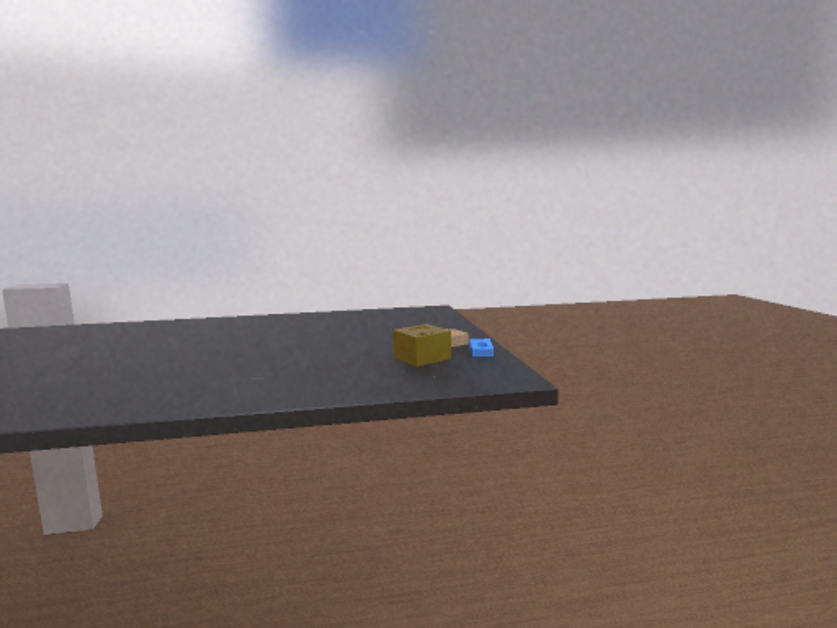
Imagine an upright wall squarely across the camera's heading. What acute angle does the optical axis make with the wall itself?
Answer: ~79 deg
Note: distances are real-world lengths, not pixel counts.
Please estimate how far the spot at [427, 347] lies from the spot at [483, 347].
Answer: ~12.2 cm
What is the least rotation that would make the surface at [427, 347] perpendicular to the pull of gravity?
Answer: ~90 deg
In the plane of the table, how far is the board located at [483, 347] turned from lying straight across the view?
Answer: ~89 deg
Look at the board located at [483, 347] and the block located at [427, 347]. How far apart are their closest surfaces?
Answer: ~4.3 cm
